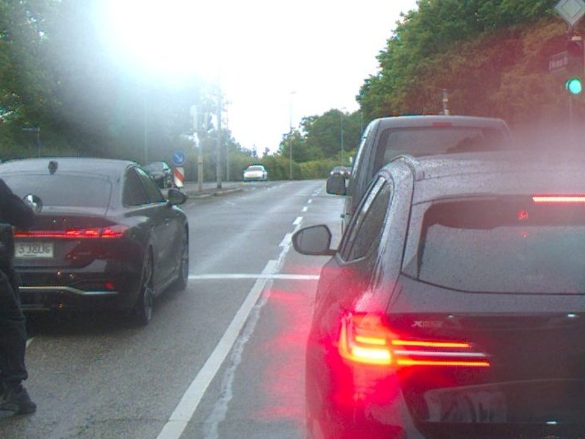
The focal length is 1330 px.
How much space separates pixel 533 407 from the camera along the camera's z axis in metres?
4.09

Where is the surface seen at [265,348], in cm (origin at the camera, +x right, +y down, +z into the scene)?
(-20, 98, 1066)

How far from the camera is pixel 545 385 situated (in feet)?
13.4

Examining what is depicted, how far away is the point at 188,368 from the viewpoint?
31.7 feet

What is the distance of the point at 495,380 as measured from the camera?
4.18 metres

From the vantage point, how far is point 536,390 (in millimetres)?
4100

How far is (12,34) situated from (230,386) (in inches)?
2691

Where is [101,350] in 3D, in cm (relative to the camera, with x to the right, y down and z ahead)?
(-152, 99, 1085)

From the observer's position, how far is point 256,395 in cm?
863

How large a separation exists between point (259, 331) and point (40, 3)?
63240 mm

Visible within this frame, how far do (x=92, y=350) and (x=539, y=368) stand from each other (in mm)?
7261

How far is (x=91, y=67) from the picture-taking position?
79.8 meters

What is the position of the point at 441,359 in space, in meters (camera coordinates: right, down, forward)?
(0.47, 0.42, 4.15)

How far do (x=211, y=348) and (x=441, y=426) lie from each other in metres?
6.57

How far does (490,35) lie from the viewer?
64575 millimetres

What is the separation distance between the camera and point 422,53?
71.7m

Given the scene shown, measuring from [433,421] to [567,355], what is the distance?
1.53ft

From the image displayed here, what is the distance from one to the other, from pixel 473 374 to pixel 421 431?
0.24m
